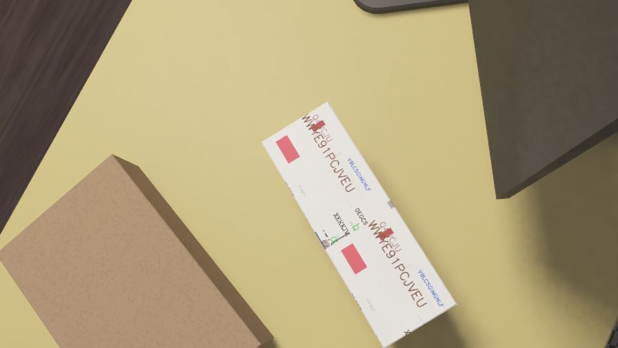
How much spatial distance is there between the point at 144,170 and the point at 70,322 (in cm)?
14.6

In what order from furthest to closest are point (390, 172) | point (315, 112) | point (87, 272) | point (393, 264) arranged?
1. point (390, 172)
2. point (87, 272)
3. point (315, 112)
4. point (393, 264)

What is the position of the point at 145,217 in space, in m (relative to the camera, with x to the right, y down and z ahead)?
(-0.133, 0.035, 0.447)

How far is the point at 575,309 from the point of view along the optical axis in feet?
1.460

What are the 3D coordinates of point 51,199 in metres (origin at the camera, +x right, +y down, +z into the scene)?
(-0.242, 0.024, 0.519)

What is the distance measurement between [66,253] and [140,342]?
96mm

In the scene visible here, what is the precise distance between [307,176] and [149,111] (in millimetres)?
207

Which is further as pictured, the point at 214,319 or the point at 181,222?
the point at 181,222

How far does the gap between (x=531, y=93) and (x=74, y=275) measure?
36.7 centimetres

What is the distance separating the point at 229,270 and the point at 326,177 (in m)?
0.150

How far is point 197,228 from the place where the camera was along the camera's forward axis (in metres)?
0.496

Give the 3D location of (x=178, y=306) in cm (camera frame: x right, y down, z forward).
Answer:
(-10.1, 10.3, 43.1)

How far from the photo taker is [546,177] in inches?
18.38

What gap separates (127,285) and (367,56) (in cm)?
28.7

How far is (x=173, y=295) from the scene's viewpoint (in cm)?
43.3

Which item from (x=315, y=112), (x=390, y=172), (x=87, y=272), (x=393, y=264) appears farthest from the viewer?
(x=390, y=172)

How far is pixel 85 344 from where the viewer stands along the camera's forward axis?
1.425 ft

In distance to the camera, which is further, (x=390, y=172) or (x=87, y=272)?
(x=390, y=172)

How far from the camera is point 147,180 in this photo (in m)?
0.500

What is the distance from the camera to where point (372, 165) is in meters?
0.487

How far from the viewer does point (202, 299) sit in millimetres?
430

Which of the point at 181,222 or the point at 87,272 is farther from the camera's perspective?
the point at 181,222

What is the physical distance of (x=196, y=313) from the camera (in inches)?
16.85
